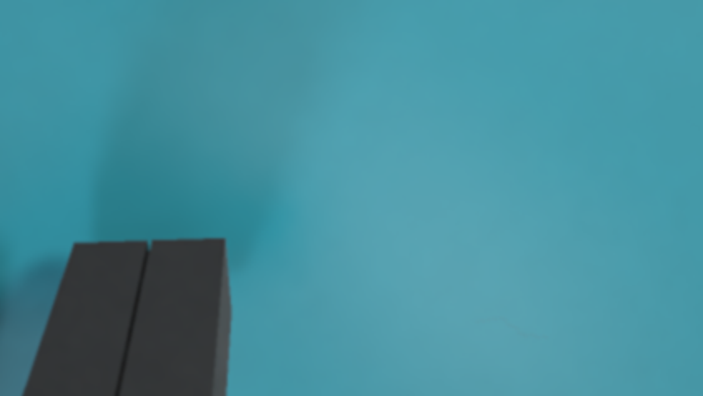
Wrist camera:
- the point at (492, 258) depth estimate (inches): 5.5
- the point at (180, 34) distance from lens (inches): 4.6
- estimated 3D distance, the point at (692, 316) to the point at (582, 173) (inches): 1.4
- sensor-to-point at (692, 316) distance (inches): 5.9
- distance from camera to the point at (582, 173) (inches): 5.4
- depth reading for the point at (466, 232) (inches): 5.4
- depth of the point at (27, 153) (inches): 4.6
